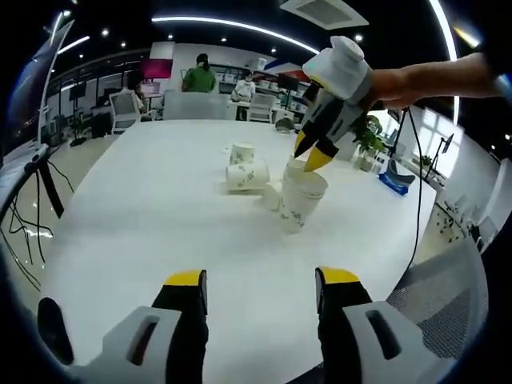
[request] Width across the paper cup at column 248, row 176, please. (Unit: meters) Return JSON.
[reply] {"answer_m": 0.056}
